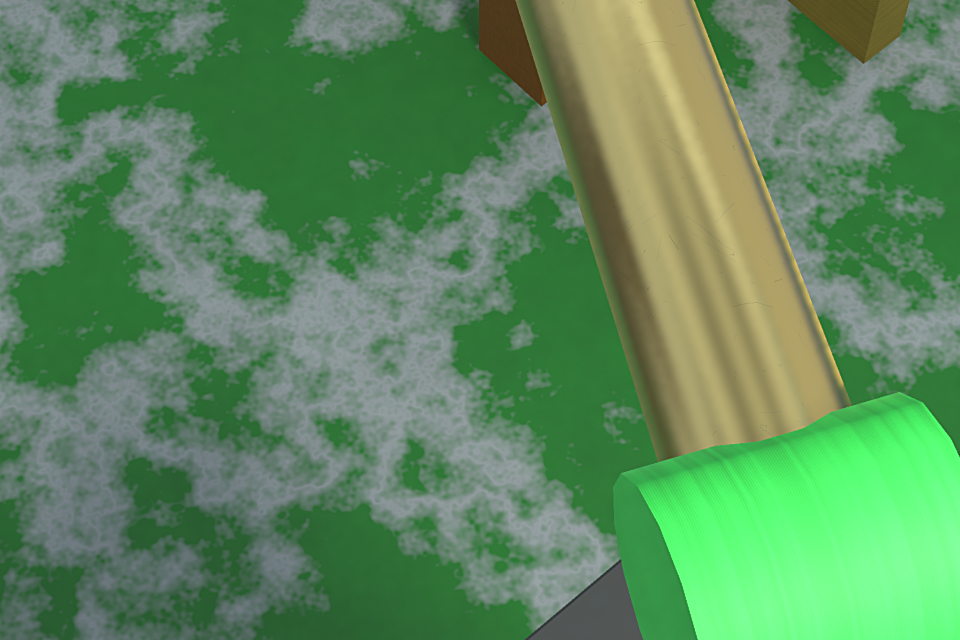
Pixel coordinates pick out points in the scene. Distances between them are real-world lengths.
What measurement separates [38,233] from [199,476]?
12.74 inches

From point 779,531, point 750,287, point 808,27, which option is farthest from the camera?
point 808,27

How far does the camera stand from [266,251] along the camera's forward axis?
7.367 ft

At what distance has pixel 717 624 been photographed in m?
0.531

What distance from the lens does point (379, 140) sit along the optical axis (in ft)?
7.585

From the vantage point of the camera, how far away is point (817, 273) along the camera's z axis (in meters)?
2.234

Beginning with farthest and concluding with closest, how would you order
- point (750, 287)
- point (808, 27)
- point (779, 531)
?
1. point (808, 27)
2. point (750, 287)
3. point (779, 531)

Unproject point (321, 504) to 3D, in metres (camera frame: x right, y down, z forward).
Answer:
(-0.149, 0.173, 2.108)

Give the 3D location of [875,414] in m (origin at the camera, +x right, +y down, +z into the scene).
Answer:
(0.099, 0.024, 0.562)

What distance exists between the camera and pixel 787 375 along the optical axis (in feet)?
1.897

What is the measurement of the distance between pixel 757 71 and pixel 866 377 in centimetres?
37.4

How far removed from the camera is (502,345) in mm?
2193

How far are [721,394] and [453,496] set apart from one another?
154.4 centimetres

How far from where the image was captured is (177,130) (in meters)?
2.318

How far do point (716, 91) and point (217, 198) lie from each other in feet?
5.423

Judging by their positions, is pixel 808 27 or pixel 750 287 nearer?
pixel 750 287

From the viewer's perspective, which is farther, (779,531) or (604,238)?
(604,238)

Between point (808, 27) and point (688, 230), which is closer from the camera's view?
point (688, 230)

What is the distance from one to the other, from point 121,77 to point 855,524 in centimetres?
189.5

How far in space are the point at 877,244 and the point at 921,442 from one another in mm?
1728

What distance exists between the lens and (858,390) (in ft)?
7.115

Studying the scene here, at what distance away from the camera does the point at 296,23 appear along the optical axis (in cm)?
238.6

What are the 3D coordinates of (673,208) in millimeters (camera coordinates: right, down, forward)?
(53, -31, 619)
